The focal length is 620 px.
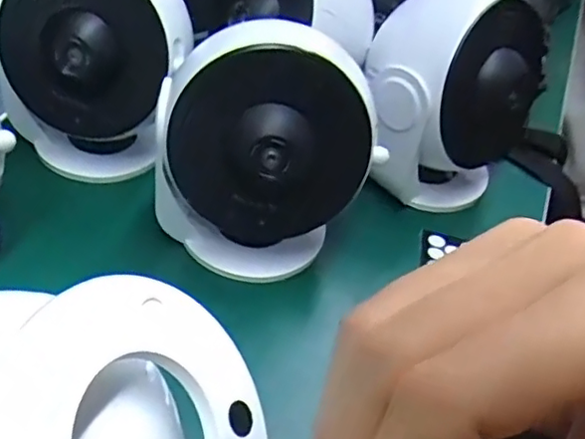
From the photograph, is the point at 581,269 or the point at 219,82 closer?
the point at 581,269

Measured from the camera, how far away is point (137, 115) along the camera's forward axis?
33.9cm

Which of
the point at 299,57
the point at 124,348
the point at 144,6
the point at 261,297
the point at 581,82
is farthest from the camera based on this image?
the point at 581,82

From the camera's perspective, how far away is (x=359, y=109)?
29.5cm

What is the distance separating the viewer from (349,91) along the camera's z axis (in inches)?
11.40

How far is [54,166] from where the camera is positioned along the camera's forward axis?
0.373 m

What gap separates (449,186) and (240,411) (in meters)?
0.276

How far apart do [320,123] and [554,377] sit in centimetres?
20.9

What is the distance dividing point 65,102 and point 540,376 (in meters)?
0.307

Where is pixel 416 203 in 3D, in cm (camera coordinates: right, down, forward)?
(7.8, -1.0, 40.0)

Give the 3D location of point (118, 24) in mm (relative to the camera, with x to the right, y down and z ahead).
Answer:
(-92, -103, 324)

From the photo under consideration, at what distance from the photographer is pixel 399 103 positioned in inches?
13.86

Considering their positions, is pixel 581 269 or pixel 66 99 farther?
pixel 66 99

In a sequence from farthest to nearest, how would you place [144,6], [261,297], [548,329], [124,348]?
[261,297] → [144,6] → [124,348] → [548,329]

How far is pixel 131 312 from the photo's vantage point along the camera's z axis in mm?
160

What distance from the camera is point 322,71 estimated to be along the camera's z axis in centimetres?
28.5

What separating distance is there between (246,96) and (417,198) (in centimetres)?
15.6

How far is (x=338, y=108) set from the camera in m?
0.294

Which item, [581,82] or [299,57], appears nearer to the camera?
[299,57]

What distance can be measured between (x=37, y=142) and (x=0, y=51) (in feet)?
0.212

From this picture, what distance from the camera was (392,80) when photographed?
0.350 m

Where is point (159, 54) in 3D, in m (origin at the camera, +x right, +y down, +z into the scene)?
(-0.071, -0.089, 0.331)

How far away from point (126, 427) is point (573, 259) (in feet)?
0.385
